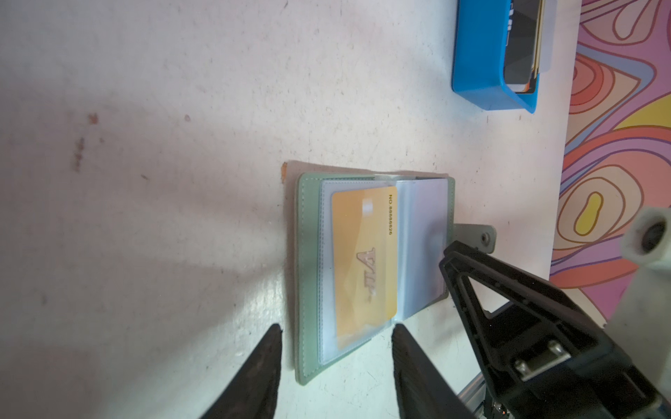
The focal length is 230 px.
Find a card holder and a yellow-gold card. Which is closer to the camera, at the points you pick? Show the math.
Card holder: at (425, 194), depth ≈ 17.4 cm
Yellow-gold card: at (364, 210), depth ≈ 13.6 cm
Comparison: 13.6 < 17.4
Closer to the camera: yellow-gold card
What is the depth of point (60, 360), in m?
0.074
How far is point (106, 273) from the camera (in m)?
0.079
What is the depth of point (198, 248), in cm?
9.5
